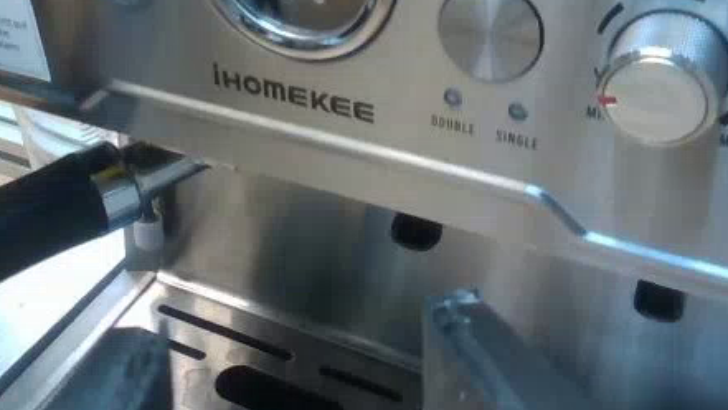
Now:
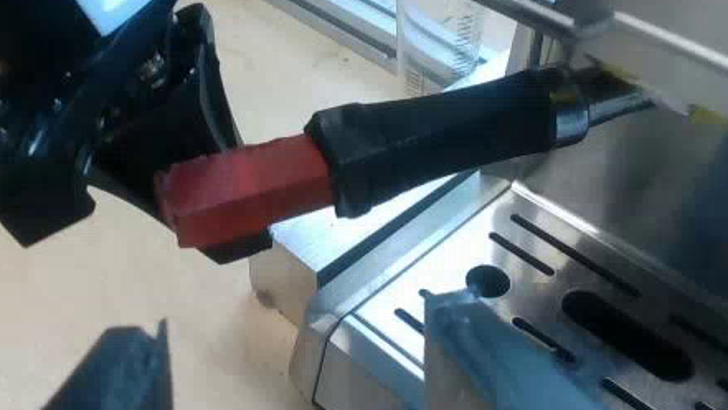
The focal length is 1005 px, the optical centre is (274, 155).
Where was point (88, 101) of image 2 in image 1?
out of view
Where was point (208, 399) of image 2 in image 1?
out of view
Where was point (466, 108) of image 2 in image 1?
[4, 209]
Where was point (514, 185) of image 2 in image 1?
[160, 276]
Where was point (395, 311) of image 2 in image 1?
out of view
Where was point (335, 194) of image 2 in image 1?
out of view
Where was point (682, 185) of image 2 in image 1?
[299, 237]
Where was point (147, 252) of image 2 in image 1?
out of view
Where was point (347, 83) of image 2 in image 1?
out of view
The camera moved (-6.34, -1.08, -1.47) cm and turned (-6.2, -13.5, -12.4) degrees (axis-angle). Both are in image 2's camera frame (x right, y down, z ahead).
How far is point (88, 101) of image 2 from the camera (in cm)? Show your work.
In image 1: out of view, so can't triangulate
Depth by eye ≈ 24.8 cm
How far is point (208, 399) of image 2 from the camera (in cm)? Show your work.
In image 1: out of view, so can't triangulate
Depth by eye ≈ 46.5 cm
